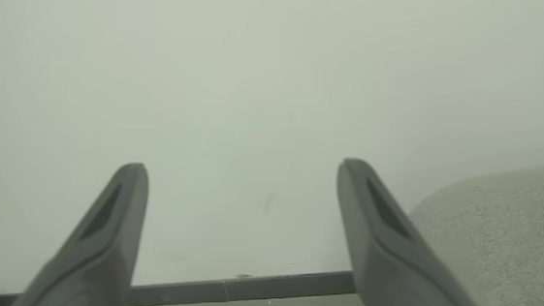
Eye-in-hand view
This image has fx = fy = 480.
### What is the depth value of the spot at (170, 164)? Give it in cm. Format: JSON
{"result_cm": 77.4}

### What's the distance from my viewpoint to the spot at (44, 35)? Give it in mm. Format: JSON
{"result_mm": 690}

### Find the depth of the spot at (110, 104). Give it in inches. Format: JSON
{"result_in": 28.9}

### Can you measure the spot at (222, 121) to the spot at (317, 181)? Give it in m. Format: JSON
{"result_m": 0.180}

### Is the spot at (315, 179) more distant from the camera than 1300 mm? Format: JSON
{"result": false}

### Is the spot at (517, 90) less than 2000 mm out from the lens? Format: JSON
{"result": true}

